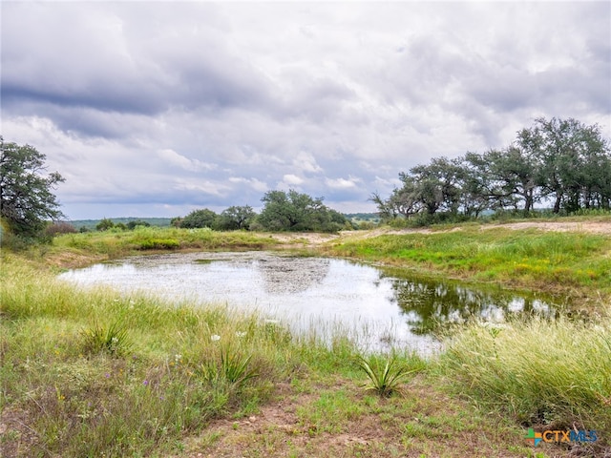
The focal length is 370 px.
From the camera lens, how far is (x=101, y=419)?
338 cm

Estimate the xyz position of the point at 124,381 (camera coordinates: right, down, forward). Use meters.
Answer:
(-2.04, 1.71, 4.13)

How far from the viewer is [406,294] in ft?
47.8

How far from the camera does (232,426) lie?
12.6 ft

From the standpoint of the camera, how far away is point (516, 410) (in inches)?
161

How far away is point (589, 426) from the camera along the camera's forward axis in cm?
355

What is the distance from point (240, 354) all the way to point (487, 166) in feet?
116

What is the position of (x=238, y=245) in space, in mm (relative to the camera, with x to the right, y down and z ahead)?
(-7638, 1896, 41688)

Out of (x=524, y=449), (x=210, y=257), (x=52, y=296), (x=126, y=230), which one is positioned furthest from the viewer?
(x=126, y=230)

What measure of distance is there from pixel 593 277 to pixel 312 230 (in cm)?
4193

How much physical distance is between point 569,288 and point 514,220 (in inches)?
616

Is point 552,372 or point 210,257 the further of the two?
point 210,257

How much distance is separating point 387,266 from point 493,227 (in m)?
9.35

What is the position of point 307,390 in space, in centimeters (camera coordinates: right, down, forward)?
(3, 217, 492)

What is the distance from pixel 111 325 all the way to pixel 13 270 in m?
8.60

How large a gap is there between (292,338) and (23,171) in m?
22.4

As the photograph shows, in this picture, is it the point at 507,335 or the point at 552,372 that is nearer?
the point at 552,372

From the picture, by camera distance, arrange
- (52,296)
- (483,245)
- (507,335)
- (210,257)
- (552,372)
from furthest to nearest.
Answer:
(210,257) > (483,245) > (52,296) > (507,335) > (552,372)

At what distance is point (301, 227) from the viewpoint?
5425 centimetres

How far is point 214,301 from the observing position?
1051cm

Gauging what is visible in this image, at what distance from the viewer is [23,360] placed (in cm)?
489

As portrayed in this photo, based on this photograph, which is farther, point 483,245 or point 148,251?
point 148,251

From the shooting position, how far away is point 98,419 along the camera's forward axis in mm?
3410
